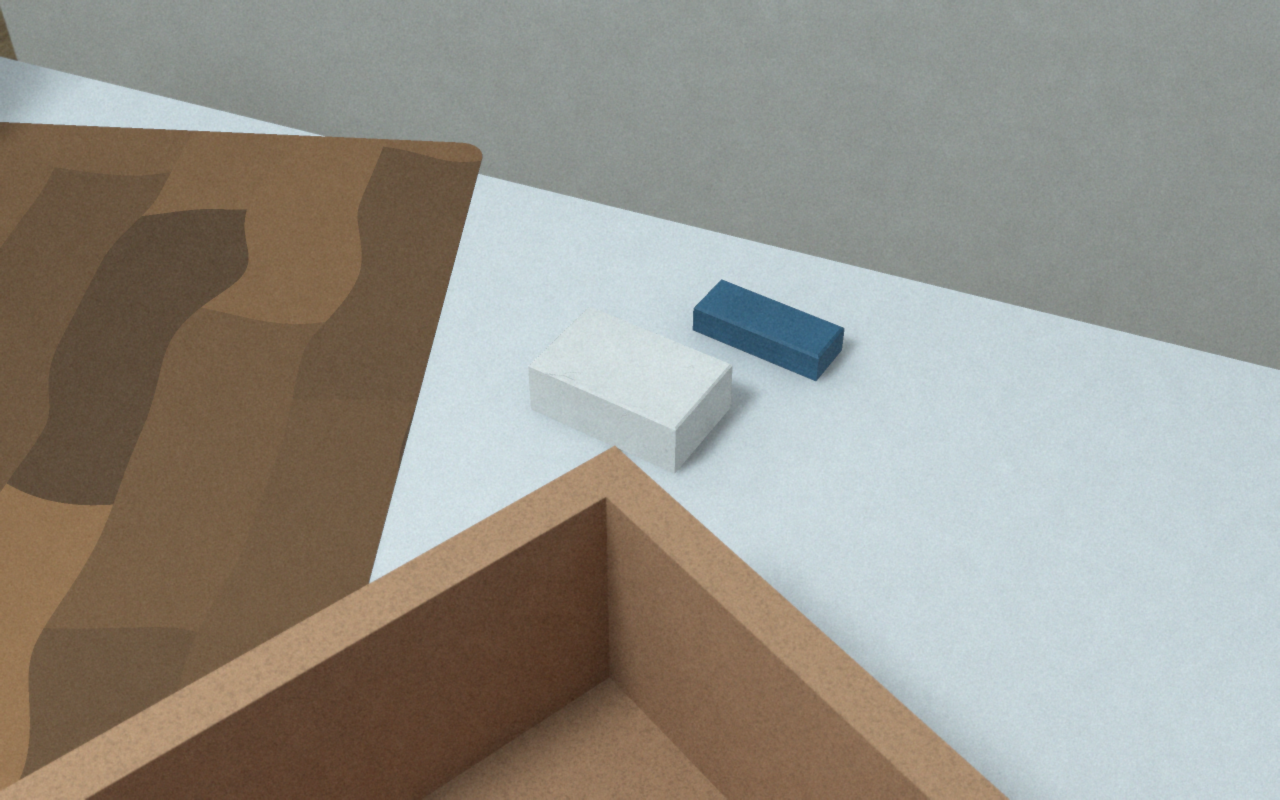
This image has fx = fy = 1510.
The actual distance between the block located at (631, 388) and point (247, 744) is close to 18.4 centimeters.
Along the camera's viewing axis, point (578, 539) is 36.5 centimeters out.
Of point (247, 744) and point (621, 624), the camera is farther from point (621, 624).
The nearer to the camera, of point (553, 796) and the block located at (631, 388), is point (553, 796).
Between point (314, 605) and point (815, 324), the one closer to the camera is point (314, 605).
The image puts point (34, 760) at a depth of 39.6 centimeters.
